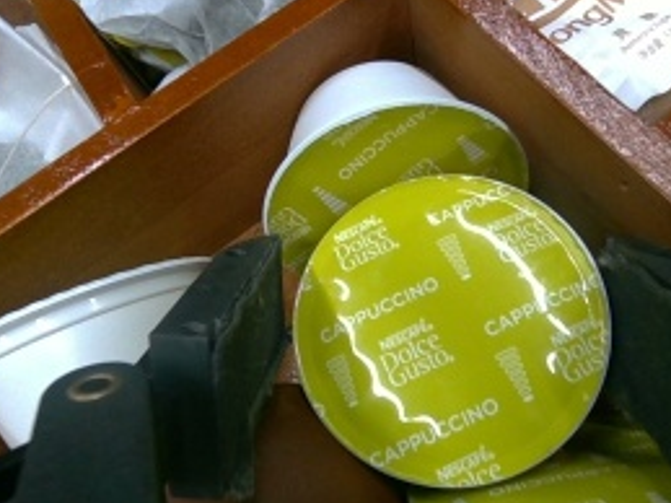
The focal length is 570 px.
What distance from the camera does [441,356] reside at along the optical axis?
0.091m

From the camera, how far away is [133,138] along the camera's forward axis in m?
0.106

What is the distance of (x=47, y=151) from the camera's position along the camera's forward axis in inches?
4.85

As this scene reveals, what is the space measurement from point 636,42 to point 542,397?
72 mm

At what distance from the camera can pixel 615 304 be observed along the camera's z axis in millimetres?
82

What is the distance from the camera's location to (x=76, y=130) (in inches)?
4.65

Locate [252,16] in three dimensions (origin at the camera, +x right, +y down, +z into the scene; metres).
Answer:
(-0.017, -0.050, 0.120)

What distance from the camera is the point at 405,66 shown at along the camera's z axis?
0.112 m

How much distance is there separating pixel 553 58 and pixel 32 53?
4.07 inches

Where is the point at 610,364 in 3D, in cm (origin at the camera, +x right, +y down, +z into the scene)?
(4.2, 1.7, 8.4)

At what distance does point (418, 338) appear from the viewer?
92 mm

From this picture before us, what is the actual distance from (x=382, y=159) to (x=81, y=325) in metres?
0.058

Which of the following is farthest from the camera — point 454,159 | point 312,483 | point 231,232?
point 231,232

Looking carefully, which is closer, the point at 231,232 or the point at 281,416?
the point at 281,416

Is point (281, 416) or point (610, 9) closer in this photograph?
point (281, 416)

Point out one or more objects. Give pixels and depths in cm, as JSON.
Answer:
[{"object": "lime-green foil-topped capsule", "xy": [452, 325], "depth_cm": 9.2}]

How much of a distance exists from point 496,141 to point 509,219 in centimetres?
1.5

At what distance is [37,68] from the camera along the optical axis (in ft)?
0.400
